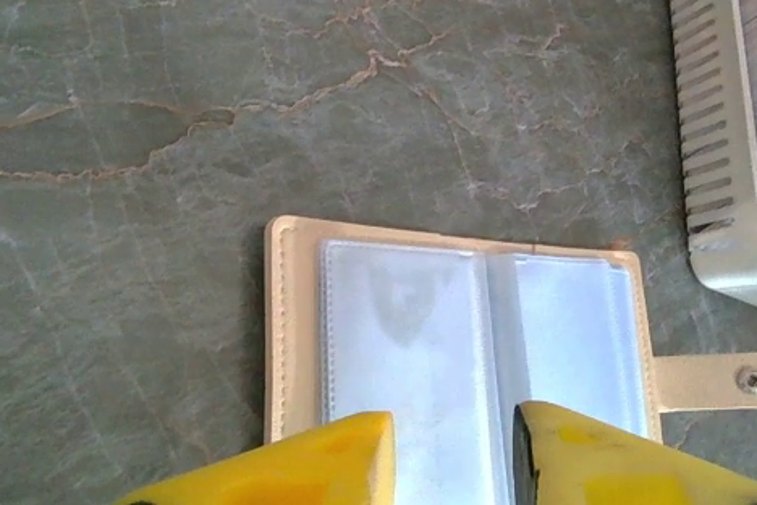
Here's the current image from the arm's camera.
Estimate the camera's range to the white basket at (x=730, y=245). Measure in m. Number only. 0.276
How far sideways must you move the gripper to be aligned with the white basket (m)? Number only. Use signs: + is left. -0.120
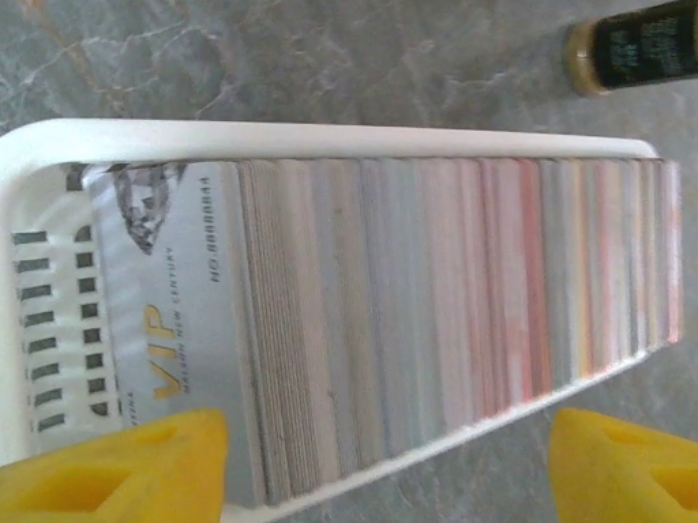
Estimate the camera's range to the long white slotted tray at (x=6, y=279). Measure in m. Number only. 0.107
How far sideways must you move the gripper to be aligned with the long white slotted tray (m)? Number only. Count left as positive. 0.078
